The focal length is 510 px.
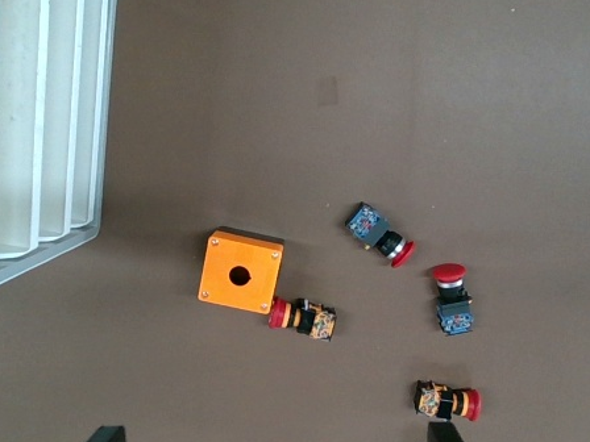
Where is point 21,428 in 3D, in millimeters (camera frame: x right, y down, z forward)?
(-344, 262, 640)

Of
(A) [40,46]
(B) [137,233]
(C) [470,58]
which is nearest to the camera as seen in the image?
(A) [40,46]

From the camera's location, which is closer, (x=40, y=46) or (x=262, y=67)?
(x=40, y=46)

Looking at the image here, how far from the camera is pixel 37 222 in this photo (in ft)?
1.448

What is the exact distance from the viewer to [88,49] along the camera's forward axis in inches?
20.66

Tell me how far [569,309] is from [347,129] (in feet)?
1.127

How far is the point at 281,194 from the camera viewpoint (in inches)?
22.85

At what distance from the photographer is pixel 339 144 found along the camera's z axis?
0.569 metres

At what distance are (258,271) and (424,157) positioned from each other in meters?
0.224

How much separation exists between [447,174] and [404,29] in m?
0.163

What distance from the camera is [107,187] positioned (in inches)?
23.02

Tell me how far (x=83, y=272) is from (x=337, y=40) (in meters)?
0.392

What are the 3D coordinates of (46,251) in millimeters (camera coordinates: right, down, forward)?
(-226, 28, 469)

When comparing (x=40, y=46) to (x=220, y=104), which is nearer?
(x=40, y=46)

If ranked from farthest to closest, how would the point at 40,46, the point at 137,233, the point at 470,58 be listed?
the point at 137,233, the point at 470,58, the point at 40,46

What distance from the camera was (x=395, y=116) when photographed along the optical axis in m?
0.562

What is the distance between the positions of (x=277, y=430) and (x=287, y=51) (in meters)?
0.452

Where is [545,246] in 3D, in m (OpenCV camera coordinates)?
(0.293, 0.030, 0.583)

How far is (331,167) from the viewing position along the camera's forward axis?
574 millimetres

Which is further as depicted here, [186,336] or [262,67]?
[186,336]

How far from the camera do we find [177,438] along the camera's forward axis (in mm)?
637

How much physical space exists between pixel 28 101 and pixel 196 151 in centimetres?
18.6

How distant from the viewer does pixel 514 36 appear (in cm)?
54.4
